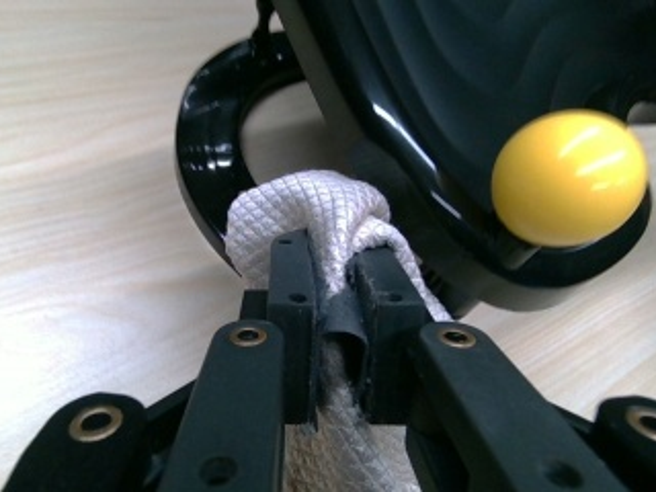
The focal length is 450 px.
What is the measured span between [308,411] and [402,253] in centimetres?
4.3

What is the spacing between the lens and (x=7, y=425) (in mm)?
157

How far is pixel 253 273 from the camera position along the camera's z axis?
12.5 cm

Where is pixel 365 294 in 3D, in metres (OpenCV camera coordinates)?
(0.007, 0.009, 0.088)

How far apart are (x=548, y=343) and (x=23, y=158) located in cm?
30.8

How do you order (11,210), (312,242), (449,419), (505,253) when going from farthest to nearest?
(11,210), (505,253), (312,242), (449,419)

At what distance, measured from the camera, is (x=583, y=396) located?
24.5 centimetres

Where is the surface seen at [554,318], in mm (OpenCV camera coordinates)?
(130, 42, 270)

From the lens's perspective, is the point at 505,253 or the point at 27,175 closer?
the point at 505,253

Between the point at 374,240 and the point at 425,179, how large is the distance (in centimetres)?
3.9

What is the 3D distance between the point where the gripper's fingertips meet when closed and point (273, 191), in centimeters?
2.5

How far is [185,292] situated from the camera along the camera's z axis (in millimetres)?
210

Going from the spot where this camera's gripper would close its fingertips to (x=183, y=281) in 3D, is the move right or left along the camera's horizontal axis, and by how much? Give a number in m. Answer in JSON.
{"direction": "left", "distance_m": 0.071}

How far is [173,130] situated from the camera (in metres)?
0.273

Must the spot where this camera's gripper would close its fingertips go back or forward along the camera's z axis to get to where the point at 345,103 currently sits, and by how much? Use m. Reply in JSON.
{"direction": "forward", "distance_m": 0.026}

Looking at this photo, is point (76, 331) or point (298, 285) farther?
point (76, 331)

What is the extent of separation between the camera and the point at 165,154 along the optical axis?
0.259 metres

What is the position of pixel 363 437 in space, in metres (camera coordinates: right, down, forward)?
(0.007, 0.037, 0.087)

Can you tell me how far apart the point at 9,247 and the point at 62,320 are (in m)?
0.049

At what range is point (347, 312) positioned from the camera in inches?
3.48

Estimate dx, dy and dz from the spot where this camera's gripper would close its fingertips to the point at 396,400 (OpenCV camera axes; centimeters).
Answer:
(1.3, 2.2, -3.0)

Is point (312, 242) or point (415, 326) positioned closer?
point (415, 326)

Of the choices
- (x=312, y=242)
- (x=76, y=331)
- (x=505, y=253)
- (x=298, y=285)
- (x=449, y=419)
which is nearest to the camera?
(x=449, y=419)

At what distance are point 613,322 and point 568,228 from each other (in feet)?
0.625

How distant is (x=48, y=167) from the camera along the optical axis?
0.230m

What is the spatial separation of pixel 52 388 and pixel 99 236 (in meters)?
0.077

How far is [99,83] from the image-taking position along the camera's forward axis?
0.280 meters
